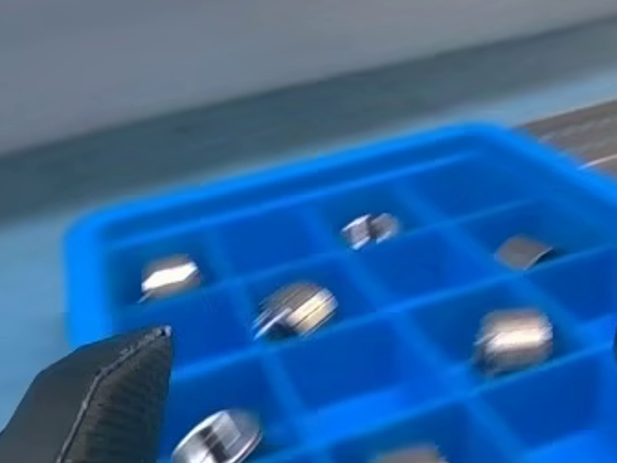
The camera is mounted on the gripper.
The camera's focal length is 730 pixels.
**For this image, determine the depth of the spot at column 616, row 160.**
I'd say 473mm.

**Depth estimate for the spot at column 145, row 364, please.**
91mm from the camera.

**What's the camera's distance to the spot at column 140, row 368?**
89mm or so.

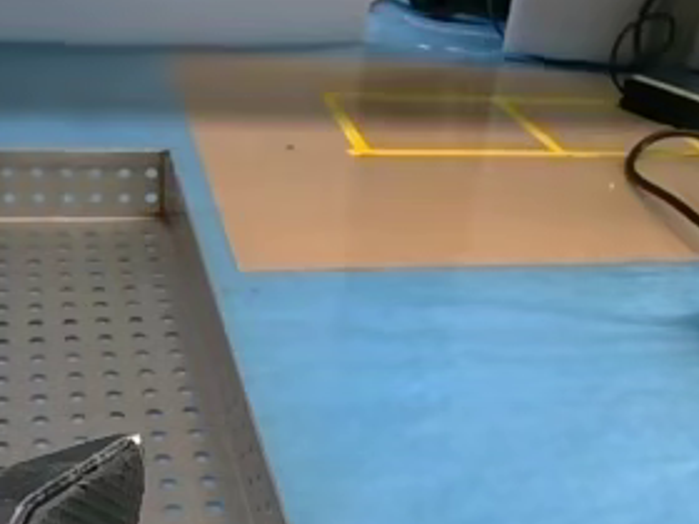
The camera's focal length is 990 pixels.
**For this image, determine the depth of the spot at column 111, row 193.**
I'd say 544mm.

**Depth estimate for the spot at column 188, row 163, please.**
624mm from the camera.

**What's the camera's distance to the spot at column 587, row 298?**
536mm or so.

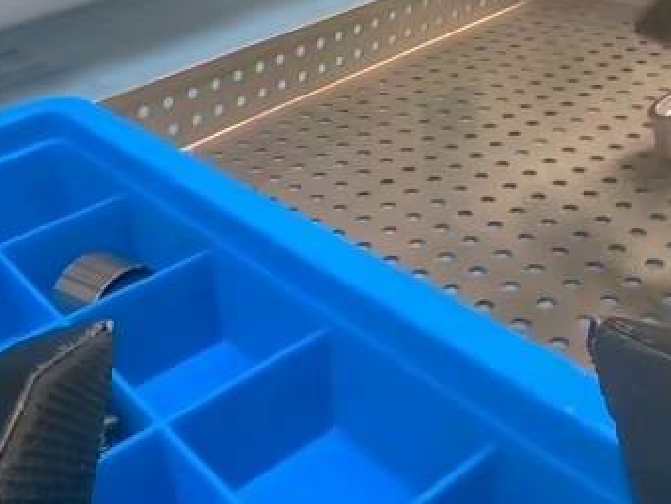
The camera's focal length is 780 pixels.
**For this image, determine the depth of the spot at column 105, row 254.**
I'd say 252mm.

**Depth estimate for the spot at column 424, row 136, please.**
394mm from the camera.

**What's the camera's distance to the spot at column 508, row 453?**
177mm or so.

